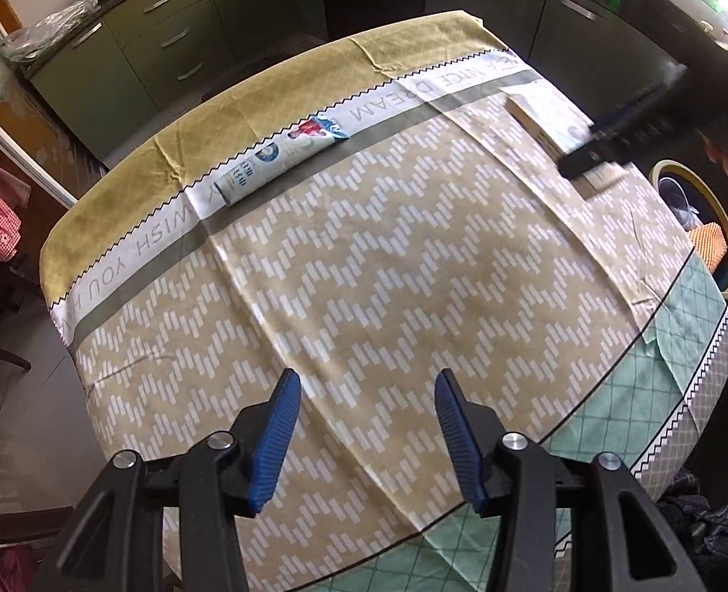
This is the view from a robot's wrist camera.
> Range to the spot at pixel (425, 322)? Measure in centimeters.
22.4 cm
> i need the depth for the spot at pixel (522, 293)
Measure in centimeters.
22.6 cm
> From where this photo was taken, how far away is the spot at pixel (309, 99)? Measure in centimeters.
29.8 cm
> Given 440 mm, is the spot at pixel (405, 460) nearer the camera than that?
yep
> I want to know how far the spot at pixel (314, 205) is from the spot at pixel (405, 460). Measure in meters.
0.200 m
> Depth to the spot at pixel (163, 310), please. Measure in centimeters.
23.9 cm
